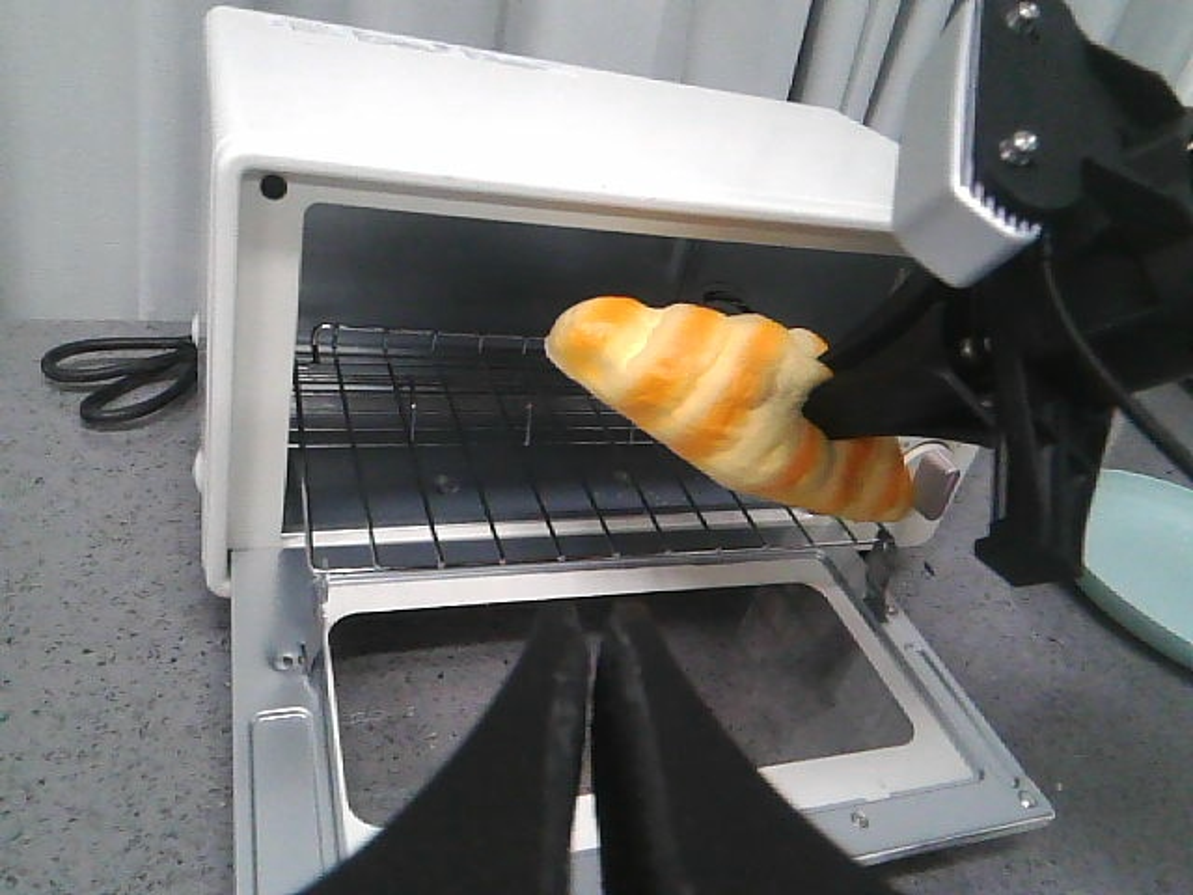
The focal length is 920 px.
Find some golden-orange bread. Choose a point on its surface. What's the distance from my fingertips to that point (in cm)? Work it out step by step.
Where the fingertips would meet: at (594, 671), depth ≈ 11.6 cm
Golden-orange bread: at (714, 383), depth ≈ 30.5 cm
Forward = object depth - fingertip depth = 30.5 - 11.6 = 18.9 cm
Right of the fingertips ≈ 3.9 cm
Down from the fingertips ≈ -4.2 cm
Distance = √(forward² + right² + down²) = √(18.9² + 3.9² + (-4.2)²) = 19.7 cm
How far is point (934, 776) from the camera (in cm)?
35.0
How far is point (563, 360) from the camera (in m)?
0.319
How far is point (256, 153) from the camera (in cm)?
27.2
